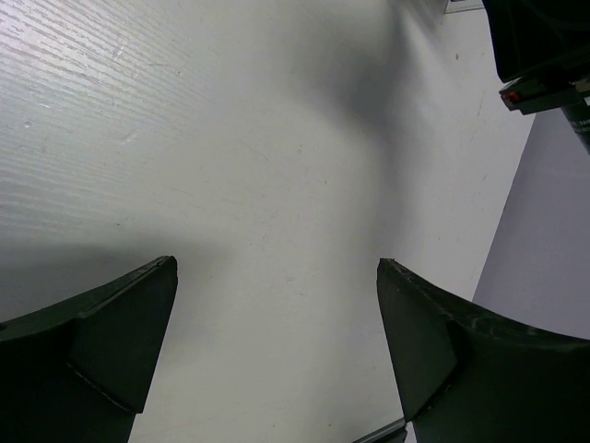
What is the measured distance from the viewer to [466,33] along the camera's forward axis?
15.69 inches

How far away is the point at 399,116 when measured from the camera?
0.345 metres

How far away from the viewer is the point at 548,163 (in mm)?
685

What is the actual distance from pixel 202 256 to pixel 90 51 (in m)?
0.123

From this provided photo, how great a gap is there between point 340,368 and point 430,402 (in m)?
0.321

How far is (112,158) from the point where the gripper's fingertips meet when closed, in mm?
98

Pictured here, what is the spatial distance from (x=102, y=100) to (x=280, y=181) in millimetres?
125

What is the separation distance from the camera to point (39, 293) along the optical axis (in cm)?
16.8

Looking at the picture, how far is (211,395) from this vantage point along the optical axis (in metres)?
0.266

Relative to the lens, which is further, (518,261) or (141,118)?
(518,261)

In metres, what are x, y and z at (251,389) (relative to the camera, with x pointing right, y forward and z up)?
(-0.030, 0.296, -0.135)

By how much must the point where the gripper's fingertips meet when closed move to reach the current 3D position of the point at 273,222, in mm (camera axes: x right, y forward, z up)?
(-5, 114, 18)

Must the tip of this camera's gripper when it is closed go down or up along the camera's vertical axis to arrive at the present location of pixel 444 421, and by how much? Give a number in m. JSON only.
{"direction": "down", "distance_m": 0.030}

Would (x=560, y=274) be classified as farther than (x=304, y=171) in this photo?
Yes

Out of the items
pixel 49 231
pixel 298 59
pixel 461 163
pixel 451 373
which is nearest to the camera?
pixel 451 373

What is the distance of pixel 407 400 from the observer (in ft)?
0.364

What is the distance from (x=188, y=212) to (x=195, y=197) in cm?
1.0

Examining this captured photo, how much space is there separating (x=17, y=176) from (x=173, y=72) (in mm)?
87

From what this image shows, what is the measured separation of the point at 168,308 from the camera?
140 millimetres

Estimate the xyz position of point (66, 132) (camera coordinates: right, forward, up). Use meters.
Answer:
(-0.098, 0.159, 0.041)

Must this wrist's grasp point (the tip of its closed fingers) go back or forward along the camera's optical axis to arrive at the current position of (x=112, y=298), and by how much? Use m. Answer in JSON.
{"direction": "back", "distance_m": 0.051}

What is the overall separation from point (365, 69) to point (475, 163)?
1.015 feet

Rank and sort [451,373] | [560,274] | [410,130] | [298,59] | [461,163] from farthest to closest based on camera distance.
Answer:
[560,274]
[461,163]
[410,130]
[298,59]
[451,373]

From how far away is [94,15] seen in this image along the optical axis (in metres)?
0.155

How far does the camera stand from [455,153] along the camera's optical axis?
459mm

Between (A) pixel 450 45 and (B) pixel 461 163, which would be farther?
(B) pixel 461 163

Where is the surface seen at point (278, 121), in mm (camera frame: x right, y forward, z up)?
(-6, 242, 69)
